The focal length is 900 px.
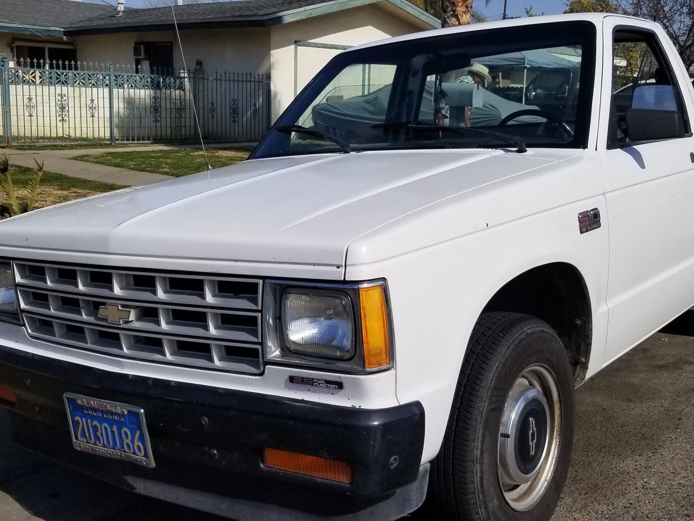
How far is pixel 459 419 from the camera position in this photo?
9.07 ft

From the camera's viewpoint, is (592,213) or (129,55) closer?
(592,213)

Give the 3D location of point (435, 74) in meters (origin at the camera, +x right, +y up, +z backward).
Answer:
(0.42, 0.89, -4.30)

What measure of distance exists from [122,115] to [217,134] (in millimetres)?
2367

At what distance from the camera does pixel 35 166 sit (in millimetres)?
13095

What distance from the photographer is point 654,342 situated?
5.89 meters

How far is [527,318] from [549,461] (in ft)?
1.99

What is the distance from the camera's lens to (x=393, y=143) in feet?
13.2

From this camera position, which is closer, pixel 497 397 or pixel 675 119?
pixel 497 397

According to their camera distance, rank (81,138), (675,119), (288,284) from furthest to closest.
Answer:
(81,138), (675,119), (288,284)

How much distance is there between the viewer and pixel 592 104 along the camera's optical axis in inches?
149

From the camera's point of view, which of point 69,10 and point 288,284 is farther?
point 69,10

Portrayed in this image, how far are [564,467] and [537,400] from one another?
1.27ft

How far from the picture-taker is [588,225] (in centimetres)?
343

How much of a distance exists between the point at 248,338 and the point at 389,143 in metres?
1.69

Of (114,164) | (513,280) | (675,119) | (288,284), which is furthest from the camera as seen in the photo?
(114,164)

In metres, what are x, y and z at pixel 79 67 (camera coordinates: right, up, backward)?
(-6.34, 4.56, -21.43)

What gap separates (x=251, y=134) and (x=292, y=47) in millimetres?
2180

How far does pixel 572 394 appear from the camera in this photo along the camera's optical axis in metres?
3.40

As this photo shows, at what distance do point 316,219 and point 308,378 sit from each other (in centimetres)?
49

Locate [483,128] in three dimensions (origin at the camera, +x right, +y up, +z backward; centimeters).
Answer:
(60, 58, -399)

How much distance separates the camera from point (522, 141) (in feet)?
12.4

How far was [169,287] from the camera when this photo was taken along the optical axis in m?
2.76
